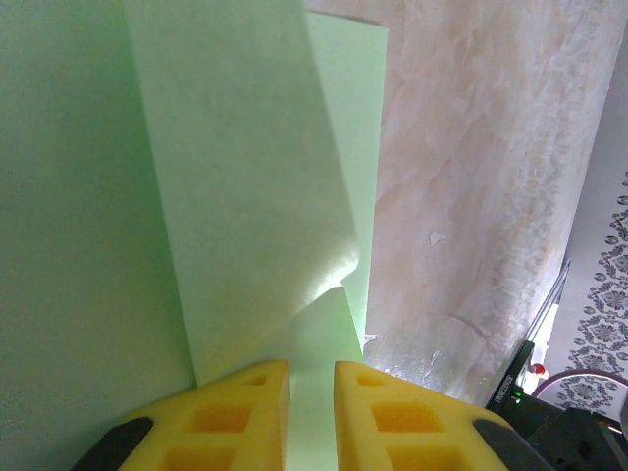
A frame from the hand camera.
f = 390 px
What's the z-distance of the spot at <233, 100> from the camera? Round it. 7 cm
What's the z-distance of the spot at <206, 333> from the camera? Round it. 7 cm
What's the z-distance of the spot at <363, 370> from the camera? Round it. 8 cm
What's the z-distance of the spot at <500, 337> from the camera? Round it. 32 cm
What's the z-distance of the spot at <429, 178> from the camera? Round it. 13 cm
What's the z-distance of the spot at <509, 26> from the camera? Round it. 16 cm
